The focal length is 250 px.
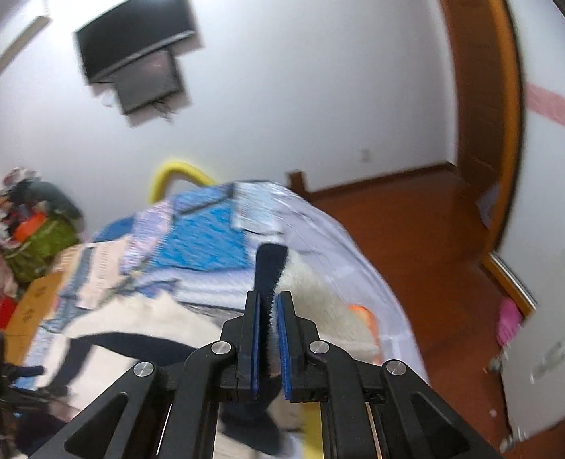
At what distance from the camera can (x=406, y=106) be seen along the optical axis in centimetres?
146.7

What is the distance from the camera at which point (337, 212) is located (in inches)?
60.88

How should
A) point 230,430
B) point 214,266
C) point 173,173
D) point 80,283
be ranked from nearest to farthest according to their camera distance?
point 230,430 → point 214,266 → point 80,283 → point 173,173

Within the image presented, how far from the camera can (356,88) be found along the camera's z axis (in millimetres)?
1370

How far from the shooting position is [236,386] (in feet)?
0.21

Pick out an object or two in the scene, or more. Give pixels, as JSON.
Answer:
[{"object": "TV", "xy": [136, 34]}, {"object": "wooden door", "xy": [480, 106]}]

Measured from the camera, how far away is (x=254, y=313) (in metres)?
0.10

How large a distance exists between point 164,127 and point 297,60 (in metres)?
0.90

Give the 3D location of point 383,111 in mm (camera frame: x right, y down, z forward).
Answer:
(705, -812, 1474)

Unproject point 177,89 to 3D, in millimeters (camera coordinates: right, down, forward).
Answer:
(-570, -792, 1137)

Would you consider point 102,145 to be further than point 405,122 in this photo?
No

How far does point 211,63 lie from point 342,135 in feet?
3.09

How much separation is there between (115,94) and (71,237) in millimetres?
1115

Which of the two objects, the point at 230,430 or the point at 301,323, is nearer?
the point at 301,323

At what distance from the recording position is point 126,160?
134.1 centimetres

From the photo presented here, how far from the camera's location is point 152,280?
1.526 ft

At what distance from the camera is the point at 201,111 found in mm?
1297

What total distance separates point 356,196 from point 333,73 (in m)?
0.83
